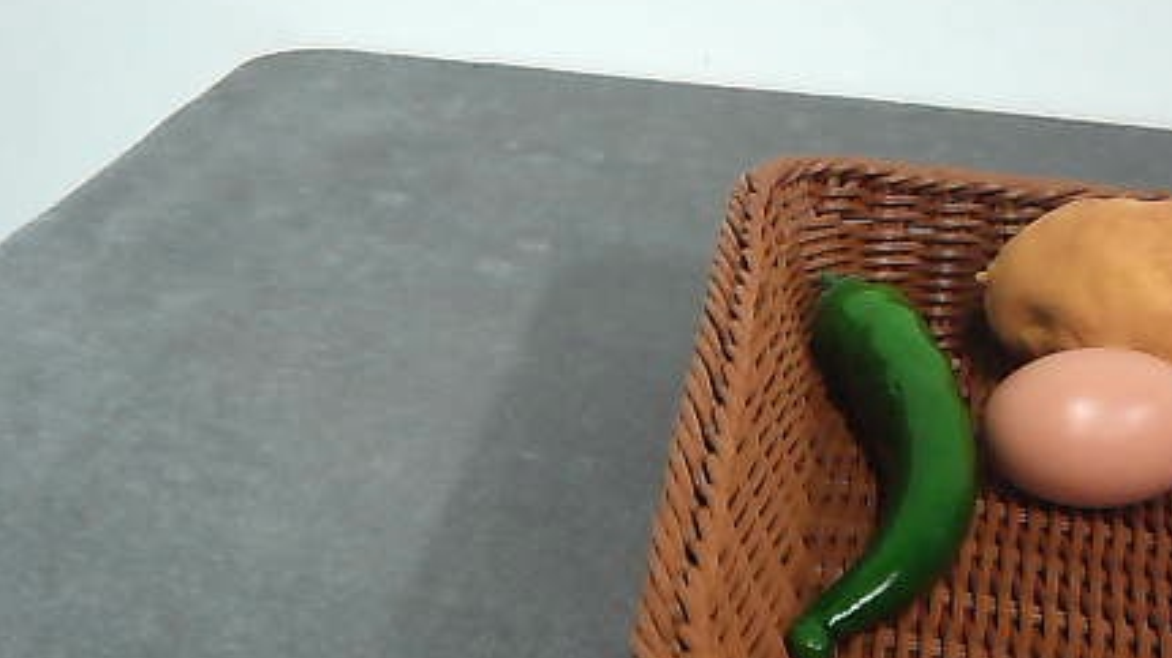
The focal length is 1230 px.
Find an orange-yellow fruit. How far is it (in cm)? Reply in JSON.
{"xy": [1154, 300], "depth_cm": 35.0}
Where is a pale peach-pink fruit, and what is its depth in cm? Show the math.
Location: (1097, 425)
Edges: (1099, 349), (1099, 507)
Size in the image = 507 − 349 = 158 px
Physical size ≈ 4.4 cm
Distance from the camera = focal length × physical size ÷ size in the image = 1230 × 4.4 ÷ 158 = 34.3 cm
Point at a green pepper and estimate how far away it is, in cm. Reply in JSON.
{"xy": [898, 455], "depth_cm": 32.8}
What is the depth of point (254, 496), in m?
0.35
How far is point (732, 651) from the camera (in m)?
0.24
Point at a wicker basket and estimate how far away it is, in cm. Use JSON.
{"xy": [727, 604], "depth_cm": 24.7}
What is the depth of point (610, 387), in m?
0.41
